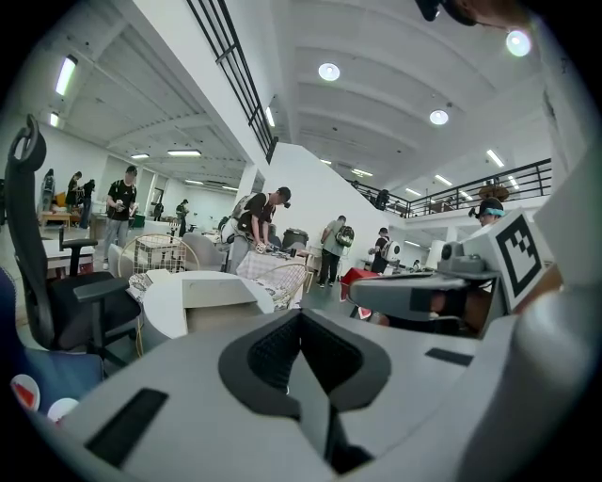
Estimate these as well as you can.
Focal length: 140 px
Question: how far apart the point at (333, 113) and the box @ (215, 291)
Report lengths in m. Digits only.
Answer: 6.43

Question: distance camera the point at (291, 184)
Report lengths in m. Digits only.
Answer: 3.87

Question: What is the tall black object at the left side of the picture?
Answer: It is a black office chair with a headrest and armrests.

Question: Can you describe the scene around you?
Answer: I'm in a large, bright indoor space with white walls, ceiling lights and an upper level behind dark railings. Several people are standing around, some of them working at tables. My dark gripper jaws are in the foreground.

